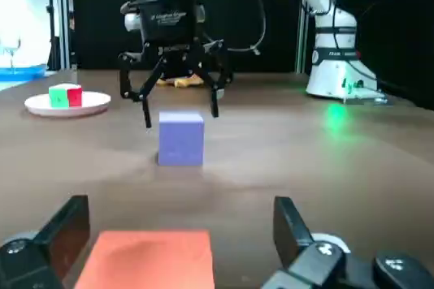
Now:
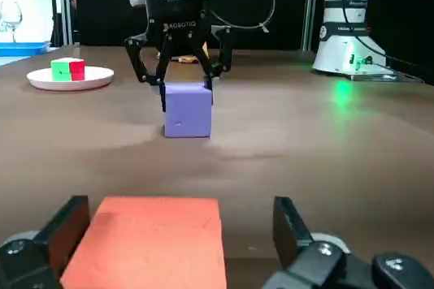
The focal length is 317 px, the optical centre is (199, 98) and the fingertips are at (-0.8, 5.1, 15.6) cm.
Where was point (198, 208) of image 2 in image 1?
[190, 240]
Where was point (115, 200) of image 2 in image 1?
[111, 234]
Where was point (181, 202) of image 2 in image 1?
[173, 235]
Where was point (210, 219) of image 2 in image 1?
[201, 252]
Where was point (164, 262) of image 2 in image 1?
out of view
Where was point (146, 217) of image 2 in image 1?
[141, 248]
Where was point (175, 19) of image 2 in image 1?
[170, 43]
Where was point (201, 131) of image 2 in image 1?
[193, 159]
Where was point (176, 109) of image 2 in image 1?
[169, 136]
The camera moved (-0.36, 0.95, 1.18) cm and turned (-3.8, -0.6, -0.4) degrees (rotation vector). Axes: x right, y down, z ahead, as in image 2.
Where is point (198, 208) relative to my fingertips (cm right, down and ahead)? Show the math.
Same point in image 1: (190, 240)
Lens distortion: small
Corrected for the turn = (190, 240) rotated by (3.8, 0.6, 0.4) degrees = (193, 215)
Parallax in y = 215 - 208 = 7 px, too small to triangulate
Estimated depth ≈ 15.9 cm
Right of the camera = (x - centre x) * depth / focal length = (198 - 199) * 15.9 / 317 = -0.1 cm
Down from the camera = (y - centre y) * depth / focal length = (208 - 98) * 15.9 / 317 = 5.5 cm
From the fingertips = (right, down, depth) - fingertips = (-0.1, 5.5, 15.9) - (-0.8, 5.1, 15.6) = (0.7, 0.4, 0.3) cm
Between the fingers? yes
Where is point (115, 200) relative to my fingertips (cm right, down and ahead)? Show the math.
Same point in image 1: (111, 234)
Lens distortion: small
Corrected for the turn = (111, 234) rotated by (3.8, 0.6, 0.4) degrees = (116, 209)
Parallax in y = 209 - 200 = 9 px, too small to triangulate
Estimated depth ≈ 16.4 cm
Right of the camera = (x - centre x) * depth / focal length = (115 - 199) * 16.4 / 317 = -4.3 cm
Down from the camera = (y - centre y) * depth / focal length = (200 - 98) * 16.4 / 317 = 5.3 cm
From the fingertips = (right, down, depth) - fingertips = (-4.3, 5.3, 16.4) - (-0.8, 5.1, 15.6) = (-3.5, 0.2, 0.8) cm
Between the fingers? maybe
